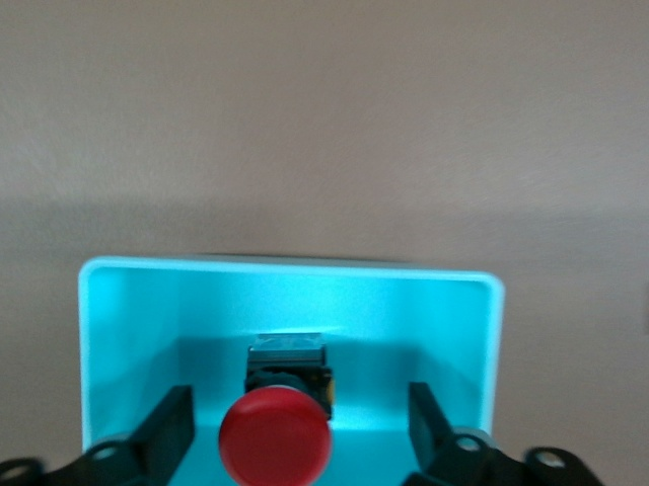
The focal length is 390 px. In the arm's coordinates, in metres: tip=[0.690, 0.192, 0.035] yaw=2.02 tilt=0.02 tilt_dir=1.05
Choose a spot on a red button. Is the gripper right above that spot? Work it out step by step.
Red button: pixel (276, 434)
Where the gripper would land: (303, 395)
Offset right in the picture ≈ -0.006 m
Offset up in the picture ≈ 0.006 m (measured in the arm's xy plane; from this camera angle, the point appears below the landing spot)
Picture right, in the arm's axes = (cos(yaw), sin(yaw)) = (cos(2.02), sin(2.02)) = (-0.434, 0.901)
Picture up, in the arm's axes = (-sin(yaw), cos(yaw)) = (-0.901, -0.434)
Move = offset right * picture right + offset up * picture up = -0.006 * (-0.434, 0.901) + 0.006 * (-0.901, -0.434) = (-0.003, -0.008) m
Target = tip + move = (0.690, 0.192) + (-0.003, -0.008) = (0.687, 0.184) m
Distance to move = sqrt((-0.003)^2 + (-0.008)^2) = 0.009 m
Lined up (within 0.02 m)? 0.009 < 0.02, so yes
